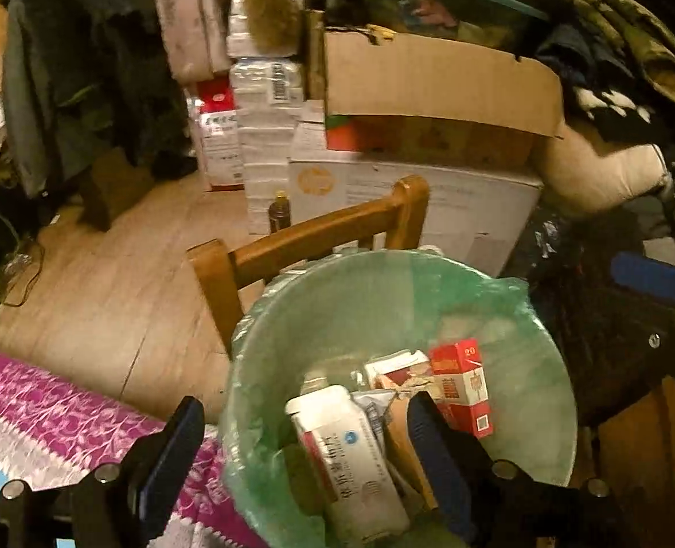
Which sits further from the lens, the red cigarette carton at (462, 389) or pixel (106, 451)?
The red cigarette carton at (462, 389).
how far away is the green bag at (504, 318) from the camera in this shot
The camera is 27.2 centimetres from the green bag at (504, 318).
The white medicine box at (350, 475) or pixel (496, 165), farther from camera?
Pixel (496, 165).
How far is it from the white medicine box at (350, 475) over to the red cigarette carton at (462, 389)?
roughly 12.1 centimetres
